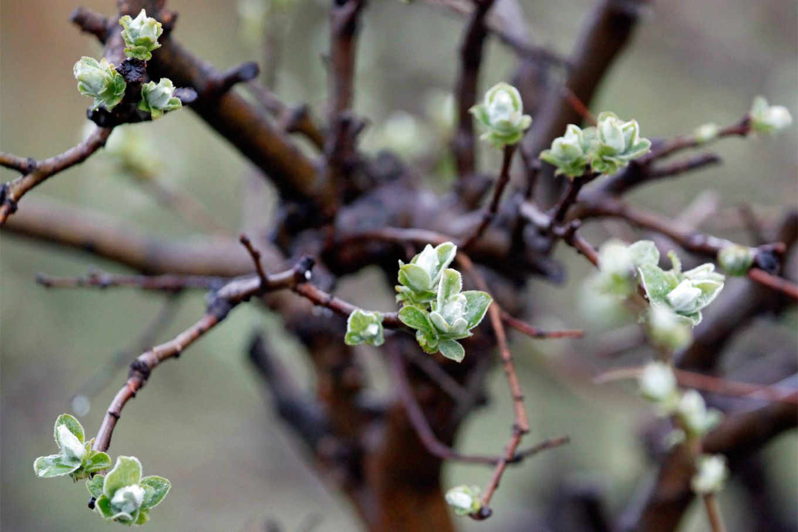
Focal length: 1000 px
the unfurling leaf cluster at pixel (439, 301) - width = 0.029m
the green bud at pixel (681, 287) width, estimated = 0.020m
